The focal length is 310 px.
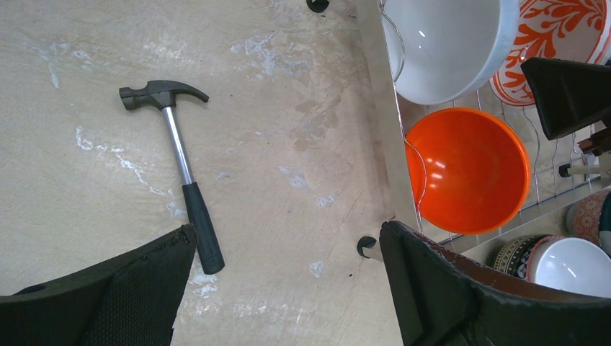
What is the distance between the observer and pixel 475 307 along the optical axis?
75mm

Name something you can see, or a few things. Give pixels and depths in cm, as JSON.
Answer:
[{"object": "hammer", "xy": [180, 166], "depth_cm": 25.5}]

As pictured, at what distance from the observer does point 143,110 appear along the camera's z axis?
0.827 feet

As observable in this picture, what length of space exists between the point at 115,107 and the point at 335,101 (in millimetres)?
199

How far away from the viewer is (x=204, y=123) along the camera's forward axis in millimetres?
272

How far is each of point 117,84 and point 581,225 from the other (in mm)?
611

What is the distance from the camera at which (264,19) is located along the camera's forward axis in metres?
0.29

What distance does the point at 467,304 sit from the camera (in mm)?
78

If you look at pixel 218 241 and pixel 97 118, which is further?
pixel 218 241

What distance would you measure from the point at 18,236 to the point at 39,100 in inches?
3.95

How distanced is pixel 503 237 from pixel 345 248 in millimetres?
254

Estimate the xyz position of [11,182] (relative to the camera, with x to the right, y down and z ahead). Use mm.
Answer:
(-214, 4, 220)

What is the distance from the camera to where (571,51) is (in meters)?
0.28

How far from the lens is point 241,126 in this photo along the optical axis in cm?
28.4

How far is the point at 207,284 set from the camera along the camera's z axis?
27.4 cm

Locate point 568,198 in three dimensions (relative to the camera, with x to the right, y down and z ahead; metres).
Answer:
(0.401, 0.035, 0.476)

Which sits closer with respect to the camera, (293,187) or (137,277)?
(137,277)

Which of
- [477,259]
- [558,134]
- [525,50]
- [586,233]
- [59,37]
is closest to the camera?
[59,37]
